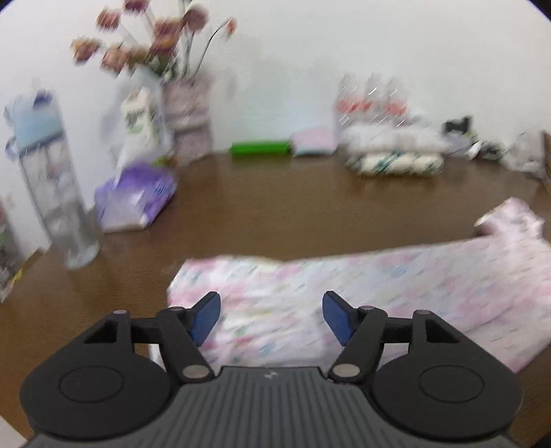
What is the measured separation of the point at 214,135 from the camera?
0.746 m

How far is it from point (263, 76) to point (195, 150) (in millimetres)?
292

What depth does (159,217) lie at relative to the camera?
37.7 centimetres

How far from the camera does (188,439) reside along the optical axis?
0.036 meters

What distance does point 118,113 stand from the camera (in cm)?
68.7

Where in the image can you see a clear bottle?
(55, 193)

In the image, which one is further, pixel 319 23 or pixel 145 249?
pixel 319 23

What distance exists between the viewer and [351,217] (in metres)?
0.333

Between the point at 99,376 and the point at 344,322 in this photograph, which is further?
the point at 344,322

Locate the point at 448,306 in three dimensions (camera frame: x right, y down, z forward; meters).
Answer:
(0.151, 0.063, 0.179)

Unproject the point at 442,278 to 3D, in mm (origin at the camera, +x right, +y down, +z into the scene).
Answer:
(163, 44, 209)

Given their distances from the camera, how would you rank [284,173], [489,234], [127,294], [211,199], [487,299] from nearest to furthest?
1. [487,299]
2. [127,294]
3. [489,234]
4. [211,199]
5. [284,173]

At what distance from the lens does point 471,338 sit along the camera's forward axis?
5.77 inches

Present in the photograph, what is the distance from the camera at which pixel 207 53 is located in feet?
2.007

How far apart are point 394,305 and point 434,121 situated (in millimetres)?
777

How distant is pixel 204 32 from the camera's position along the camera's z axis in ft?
1.885

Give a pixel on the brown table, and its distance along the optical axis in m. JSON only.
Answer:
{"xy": [276, 214], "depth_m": 0.353}

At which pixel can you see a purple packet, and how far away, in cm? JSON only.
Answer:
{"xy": [134, 196], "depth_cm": 33.3}

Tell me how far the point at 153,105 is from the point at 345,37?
1.858 feet

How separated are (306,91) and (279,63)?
0.385 feet
